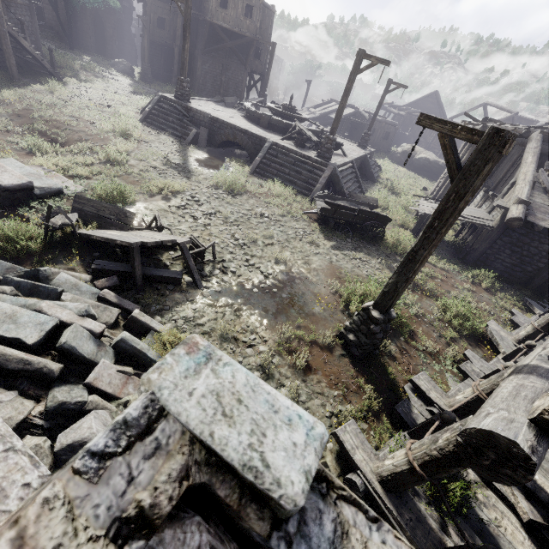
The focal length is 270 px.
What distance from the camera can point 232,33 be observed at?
27.8m

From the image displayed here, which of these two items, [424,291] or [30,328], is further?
[424,291]

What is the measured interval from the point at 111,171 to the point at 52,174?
6.01ft

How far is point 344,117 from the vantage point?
1222 inches

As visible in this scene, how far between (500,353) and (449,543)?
18.1 ft

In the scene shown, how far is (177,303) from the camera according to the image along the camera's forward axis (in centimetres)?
615

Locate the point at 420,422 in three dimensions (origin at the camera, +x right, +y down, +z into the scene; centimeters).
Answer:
(279, 282, 524)

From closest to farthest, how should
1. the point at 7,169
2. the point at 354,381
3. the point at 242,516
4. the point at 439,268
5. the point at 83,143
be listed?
the point at 242,516, the point at 354,381, the point at 7,169, the point at 439,268, the point at 83,143

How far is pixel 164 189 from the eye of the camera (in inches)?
404

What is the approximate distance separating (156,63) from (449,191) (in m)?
38.0

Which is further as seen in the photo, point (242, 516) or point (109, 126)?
point (109, 126)

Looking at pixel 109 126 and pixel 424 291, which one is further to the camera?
pixel 109 126

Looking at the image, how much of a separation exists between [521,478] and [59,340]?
5.52 meters

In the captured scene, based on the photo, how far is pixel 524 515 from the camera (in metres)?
4.18

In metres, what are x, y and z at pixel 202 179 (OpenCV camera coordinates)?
(-3.20, -4.19, 12.13)

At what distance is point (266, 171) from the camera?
1460cm

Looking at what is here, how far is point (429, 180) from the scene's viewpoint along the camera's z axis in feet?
92.9

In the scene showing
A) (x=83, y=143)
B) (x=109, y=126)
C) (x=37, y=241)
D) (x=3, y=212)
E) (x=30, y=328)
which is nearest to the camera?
(x=30, y=328)

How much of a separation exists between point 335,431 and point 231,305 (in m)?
3.41

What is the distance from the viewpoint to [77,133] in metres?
12.8

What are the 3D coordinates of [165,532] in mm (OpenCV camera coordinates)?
(-226, 533, 567)

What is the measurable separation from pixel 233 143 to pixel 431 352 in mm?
16365

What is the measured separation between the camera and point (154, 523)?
53cm
